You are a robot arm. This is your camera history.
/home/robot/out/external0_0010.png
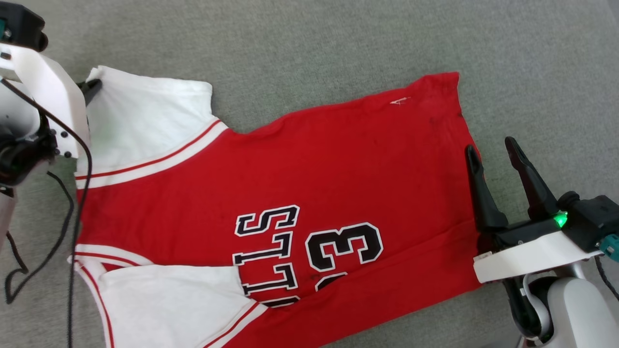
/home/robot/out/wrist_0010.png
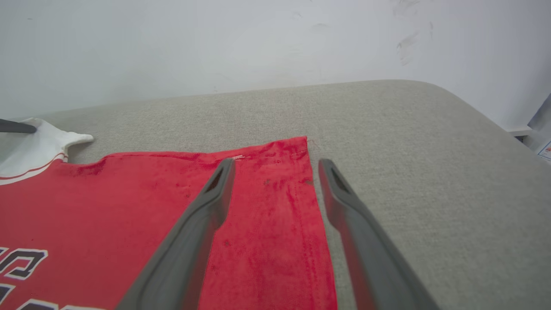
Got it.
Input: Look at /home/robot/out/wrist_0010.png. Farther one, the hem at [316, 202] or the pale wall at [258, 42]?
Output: pale wall
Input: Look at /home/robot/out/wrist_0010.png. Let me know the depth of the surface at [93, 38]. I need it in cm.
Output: 46.8
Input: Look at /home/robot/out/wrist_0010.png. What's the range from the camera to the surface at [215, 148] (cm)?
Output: 24.8
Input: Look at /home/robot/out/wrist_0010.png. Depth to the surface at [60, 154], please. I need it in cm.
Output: 24.7
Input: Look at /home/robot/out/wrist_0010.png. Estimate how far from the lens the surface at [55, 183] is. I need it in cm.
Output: 21.9
